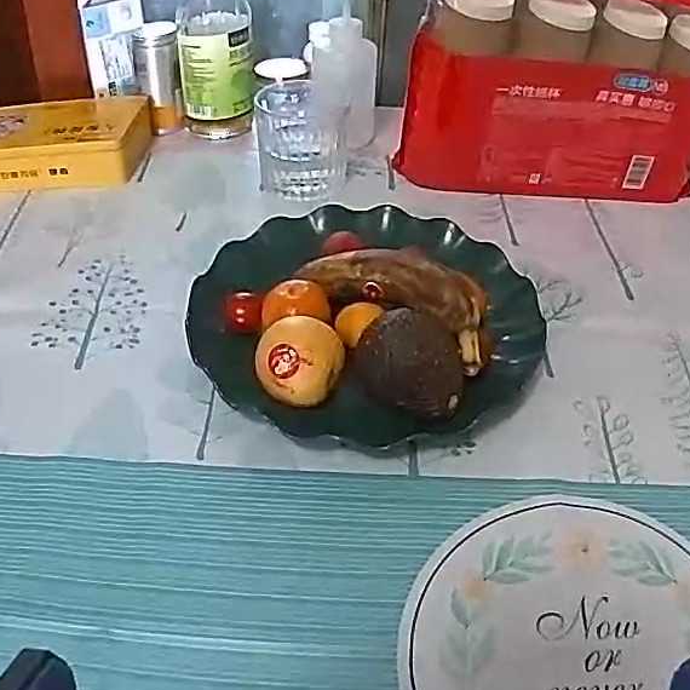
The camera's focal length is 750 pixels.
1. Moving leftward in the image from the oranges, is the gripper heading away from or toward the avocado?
Away from
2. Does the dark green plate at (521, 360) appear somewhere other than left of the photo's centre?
Yes
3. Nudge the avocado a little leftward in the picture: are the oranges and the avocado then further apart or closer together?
Closer together
